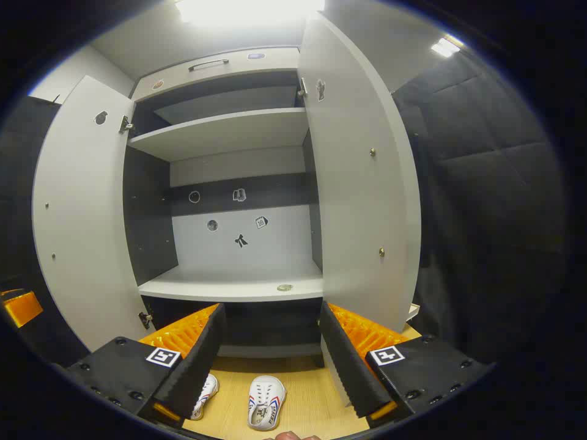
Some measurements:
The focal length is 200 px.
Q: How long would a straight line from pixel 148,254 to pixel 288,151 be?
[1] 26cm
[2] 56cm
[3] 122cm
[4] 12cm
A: 2
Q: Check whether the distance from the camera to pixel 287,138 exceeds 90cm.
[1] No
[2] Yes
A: 1
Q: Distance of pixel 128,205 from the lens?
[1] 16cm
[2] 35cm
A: 2
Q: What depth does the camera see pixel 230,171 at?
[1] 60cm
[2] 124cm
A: 1
